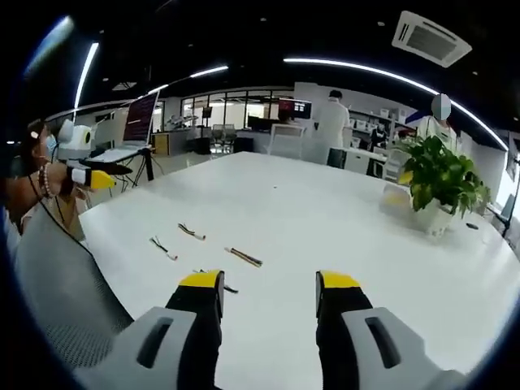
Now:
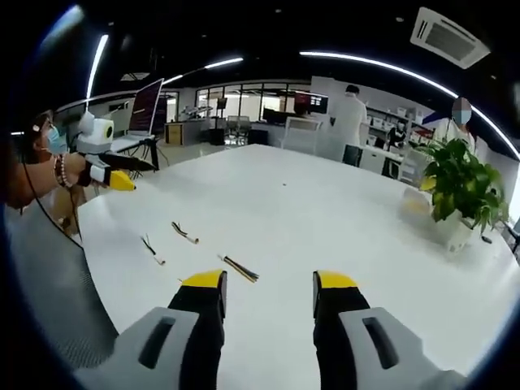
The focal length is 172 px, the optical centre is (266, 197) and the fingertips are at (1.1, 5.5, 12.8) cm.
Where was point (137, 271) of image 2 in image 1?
[150, 269]
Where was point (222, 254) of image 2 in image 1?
[228, 247]
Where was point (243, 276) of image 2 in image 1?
[249, 263]
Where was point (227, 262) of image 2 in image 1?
[234, 253]
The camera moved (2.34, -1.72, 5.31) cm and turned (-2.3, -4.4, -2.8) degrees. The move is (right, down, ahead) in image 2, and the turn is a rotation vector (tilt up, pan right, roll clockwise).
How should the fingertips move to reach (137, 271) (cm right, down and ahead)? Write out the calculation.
Match in image 1: (150, 269)
Lens distortion: too large to triangulate
Depth by eye ≈ 21.2 cm
Right of the camera ≈ -21.9 cm
Down from the camera ≈ 12.6 cm
From the fingertips = (right, down, depth) - fingertips = (-21.9, 12.6, 21.2) - (1.1, 5.5, 12.8) = (-23.0, 7.1, 8.4) cm
Between the fingers? no
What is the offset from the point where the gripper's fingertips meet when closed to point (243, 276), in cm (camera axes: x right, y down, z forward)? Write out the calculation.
Match in image 1: (249, 263)
Lens distortion: too large to triangulate
Depth by eye ≈ 24.9 cm
Right of the camera ≈ -3.6 cm
Down from the camera ≈ 12.4 cm
From the fingertips = (right, down, depth) - fingertips = (-3.6, 12.4, 24.9) - (1.1, 5.5, 12.8) = (-4.7, 6.9, 12.1) cm
Between the fingers? no
